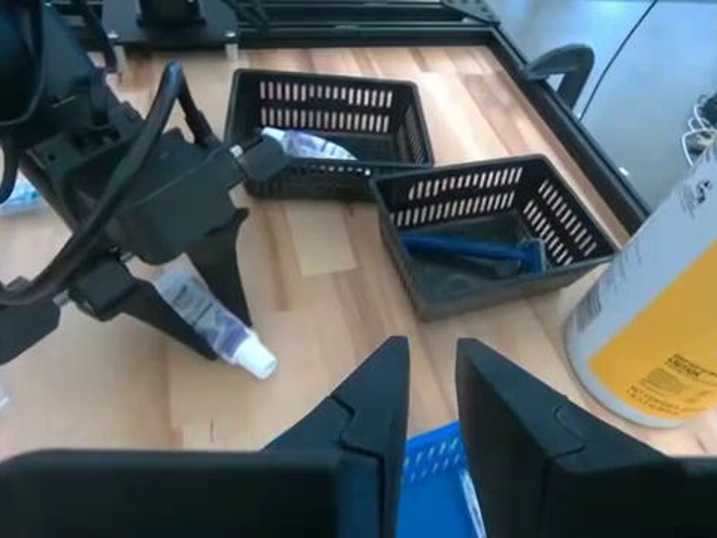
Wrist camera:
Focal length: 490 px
**Determine whether the surface at 215,117 is located at a distance greater than 19 cm from the camera. Reply YES or NO.**
YES

**What is the depth value of the surface at 147,254, in centimetres? Just the number.**
21.3

**Of the surface at 132,483 and the surface at 534,411, which lies nearer to the camera?**
surface at 132,483

**Length of the straight line joining the surface at 215,117 and the surface at 534,411, in centimetres? Just the number.**
44.2

**what is distance of the surface at 262,271 to the camera
(in centimetres) Just the number.**
35.5

